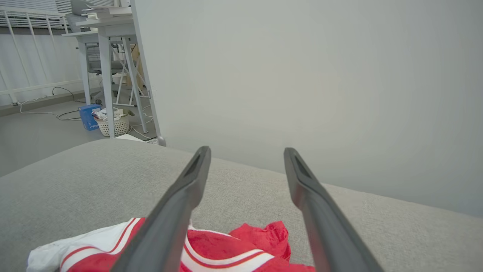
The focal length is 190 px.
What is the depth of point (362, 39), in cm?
41.4
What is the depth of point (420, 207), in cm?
33.5
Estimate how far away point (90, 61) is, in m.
2.146
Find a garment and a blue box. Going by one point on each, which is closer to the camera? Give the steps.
Garment: pixel (252, 249), depth ≈ 20.2 cm
Blue box: pixel (88, 118), depth ≈ 153.3 cm
Compare the depths: 20.2 < 153.3
Closer: garment
